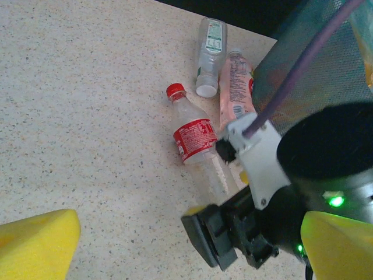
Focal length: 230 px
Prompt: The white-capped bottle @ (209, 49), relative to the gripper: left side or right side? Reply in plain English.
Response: With respect to the fingers, the white-capped bottle @ (209, 49) is located on the right.

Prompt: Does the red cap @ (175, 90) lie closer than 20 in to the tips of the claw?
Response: yep

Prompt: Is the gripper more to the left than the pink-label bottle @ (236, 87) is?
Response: yep

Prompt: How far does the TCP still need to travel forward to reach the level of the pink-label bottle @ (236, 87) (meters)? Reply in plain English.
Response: The remaining forward travel before the fingers are even with the pink-label bottle @ (236, 87) is 0.337 m.

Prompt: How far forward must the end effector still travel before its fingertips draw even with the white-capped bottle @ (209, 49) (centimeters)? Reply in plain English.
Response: The approach depth from the fingertips to the white-capped bottle @ (209, 49) is about 38.9 cm.

